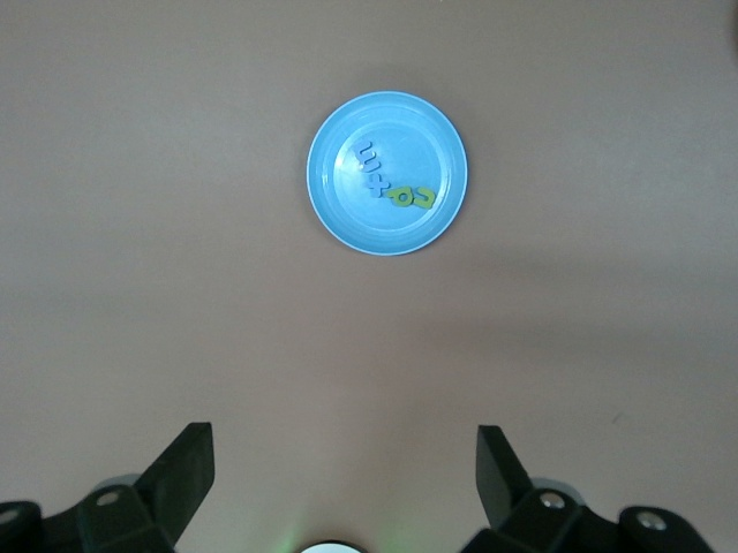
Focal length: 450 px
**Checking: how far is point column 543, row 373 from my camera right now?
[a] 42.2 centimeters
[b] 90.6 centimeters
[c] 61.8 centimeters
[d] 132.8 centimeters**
c

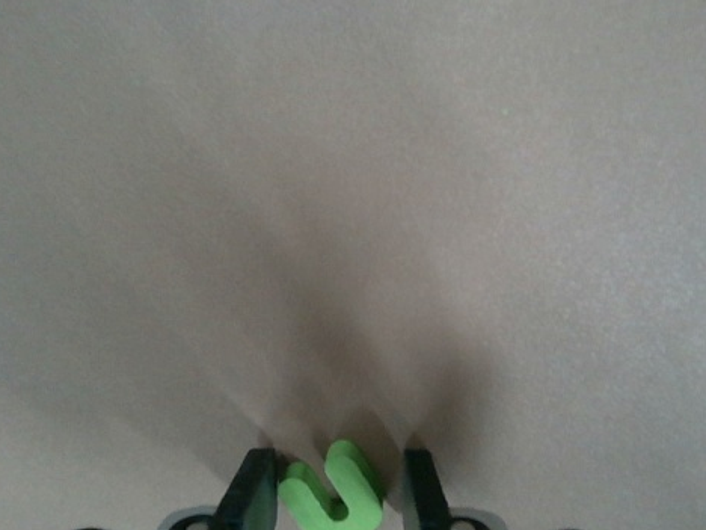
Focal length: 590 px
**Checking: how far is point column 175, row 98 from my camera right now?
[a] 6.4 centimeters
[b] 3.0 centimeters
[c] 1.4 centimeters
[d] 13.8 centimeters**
d

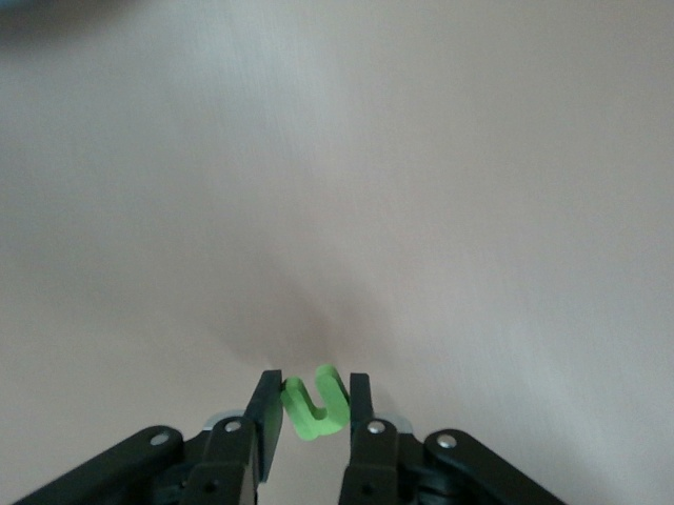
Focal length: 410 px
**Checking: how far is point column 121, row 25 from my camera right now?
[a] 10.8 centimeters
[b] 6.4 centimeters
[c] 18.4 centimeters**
c

